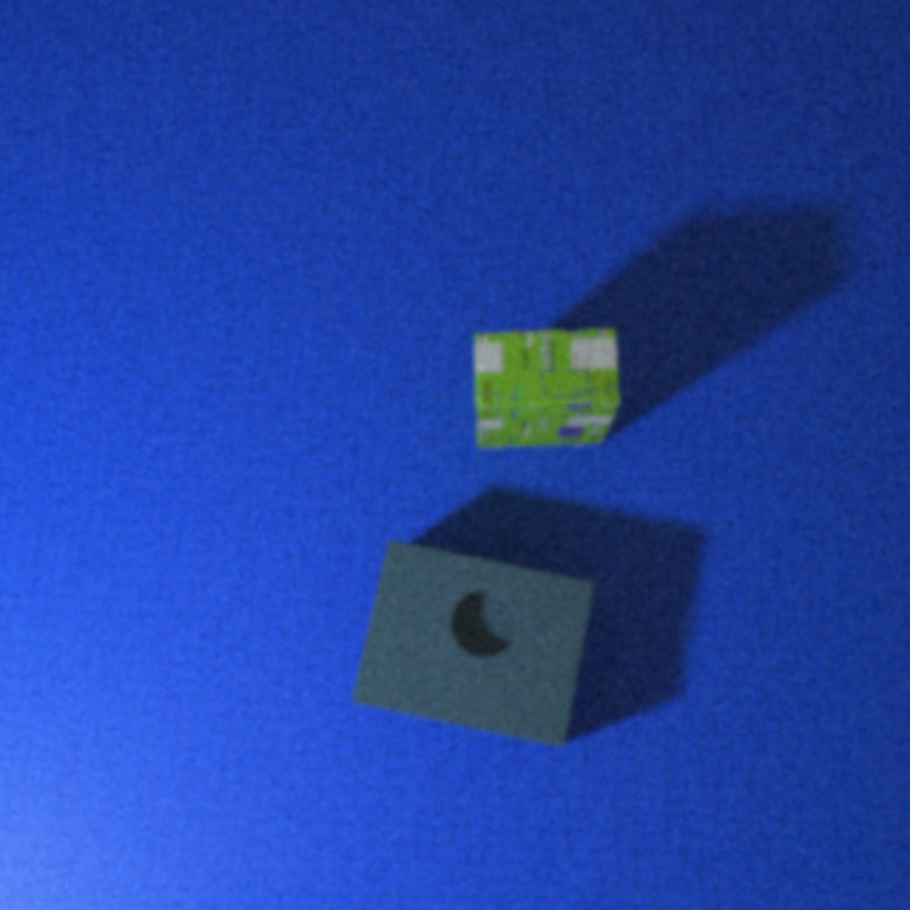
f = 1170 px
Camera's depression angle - 77°
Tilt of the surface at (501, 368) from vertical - 90°
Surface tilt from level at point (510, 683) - 0°
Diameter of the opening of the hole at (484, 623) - 3.2 cm
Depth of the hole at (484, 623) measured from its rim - 1.2 cm
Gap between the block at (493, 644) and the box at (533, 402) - 6.3 cm
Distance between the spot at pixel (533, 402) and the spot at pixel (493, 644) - 12.0 cm
